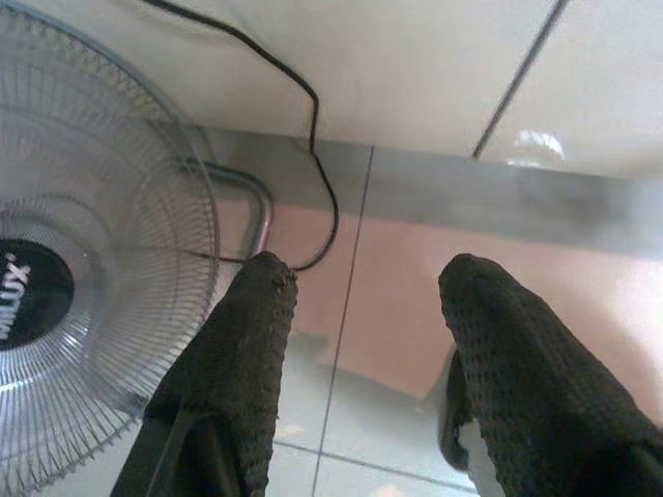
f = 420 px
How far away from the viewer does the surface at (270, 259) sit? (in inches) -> In camera coordinates, the surface at (270, 259) has a depth of 3.9 inches.
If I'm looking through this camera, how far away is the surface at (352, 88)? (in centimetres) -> The distance from the camera to the surface at (352, 88) is 43.8 centimetres.
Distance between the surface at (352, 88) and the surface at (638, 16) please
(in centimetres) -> The vector from the surface at (352, 88) to the surface at (638, 16) has a length of 24.7 centimetres.
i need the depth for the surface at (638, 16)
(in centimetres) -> The estimated depth of the surface at (638, 16) from the camera is 27.6 centimetres.
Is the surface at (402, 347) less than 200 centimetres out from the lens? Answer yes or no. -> Yes
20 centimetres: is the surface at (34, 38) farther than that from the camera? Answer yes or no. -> Yes
